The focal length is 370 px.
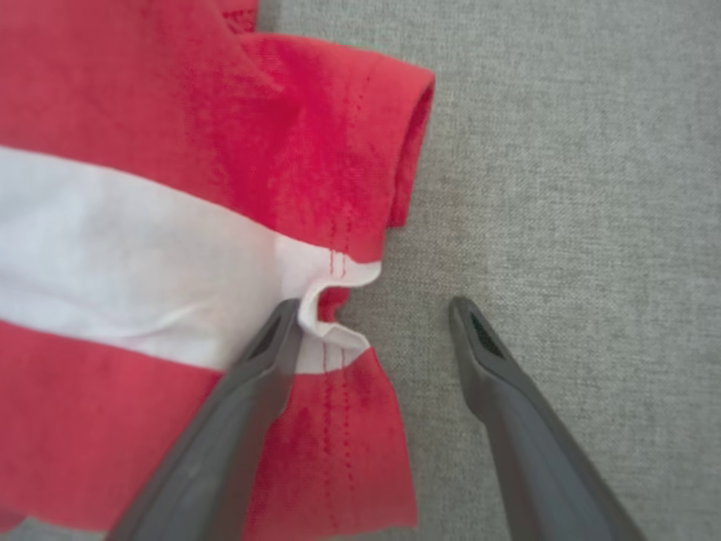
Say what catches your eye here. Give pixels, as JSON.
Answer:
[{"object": "leg hem", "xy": [350, 421]}]

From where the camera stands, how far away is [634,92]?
0.341 feet

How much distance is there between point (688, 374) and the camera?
0.086 meters

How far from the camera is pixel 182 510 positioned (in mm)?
52

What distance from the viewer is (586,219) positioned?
0.319 feet

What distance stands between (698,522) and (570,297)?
0.219 feet

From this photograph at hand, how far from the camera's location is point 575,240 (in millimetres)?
96

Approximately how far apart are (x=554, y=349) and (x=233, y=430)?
0.259ft

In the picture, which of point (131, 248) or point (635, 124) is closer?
point (131, 248)

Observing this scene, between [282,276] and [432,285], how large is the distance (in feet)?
0.131

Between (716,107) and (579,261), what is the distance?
0.065 meters

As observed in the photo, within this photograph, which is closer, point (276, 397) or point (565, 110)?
point (276, 397)

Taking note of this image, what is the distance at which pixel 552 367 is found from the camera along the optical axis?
9.1cm

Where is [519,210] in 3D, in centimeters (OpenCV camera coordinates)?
(4.4, -1.7, 10.0)

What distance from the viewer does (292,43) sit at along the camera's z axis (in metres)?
0.094

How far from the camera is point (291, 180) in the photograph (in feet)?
0.329

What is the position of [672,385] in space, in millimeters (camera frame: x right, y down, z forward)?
(81, 30, 86)
